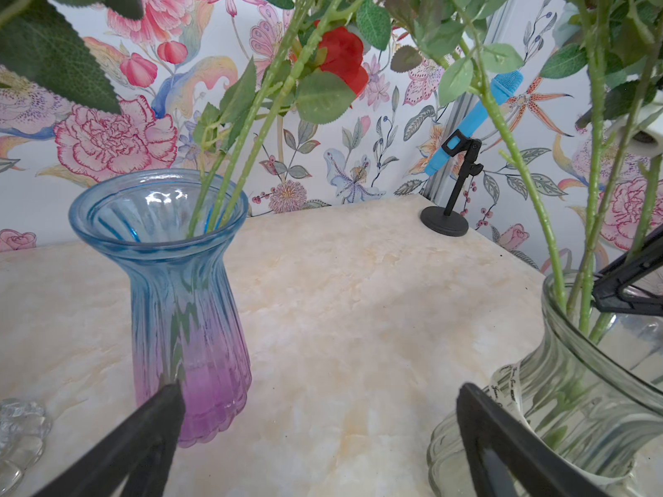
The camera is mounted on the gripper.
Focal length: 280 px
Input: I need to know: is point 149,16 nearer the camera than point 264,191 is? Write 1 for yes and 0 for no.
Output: 1
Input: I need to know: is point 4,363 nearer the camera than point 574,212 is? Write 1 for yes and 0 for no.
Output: 1
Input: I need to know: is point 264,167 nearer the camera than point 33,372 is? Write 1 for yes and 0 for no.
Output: 0
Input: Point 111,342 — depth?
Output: 32.4 centimeters
